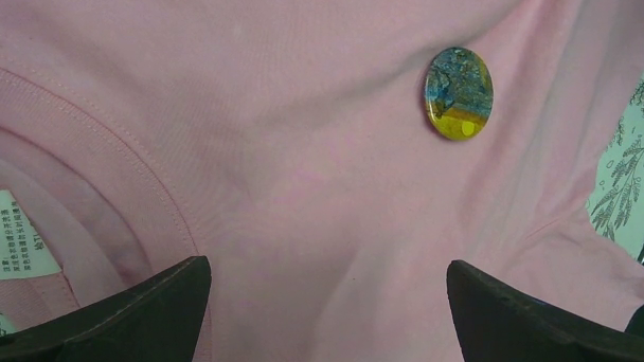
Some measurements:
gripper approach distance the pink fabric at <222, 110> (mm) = 53
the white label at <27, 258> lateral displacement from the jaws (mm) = 105 to the left
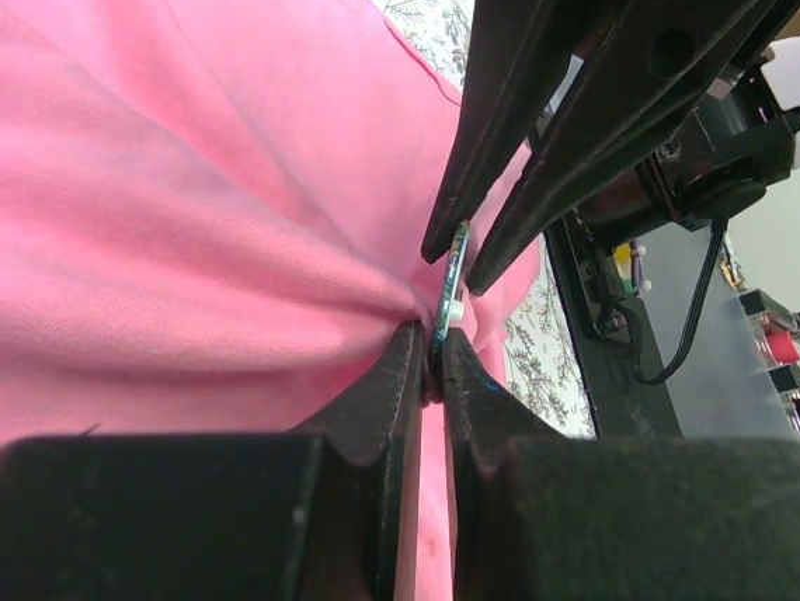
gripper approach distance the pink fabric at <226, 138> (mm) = 77
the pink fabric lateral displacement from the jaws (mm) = 74 to the left
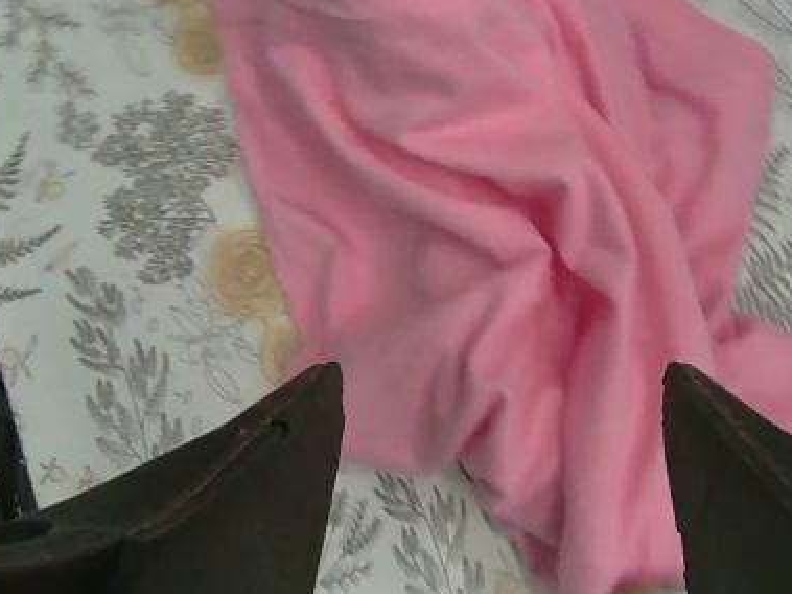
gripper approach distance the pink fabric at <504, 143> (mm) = 161
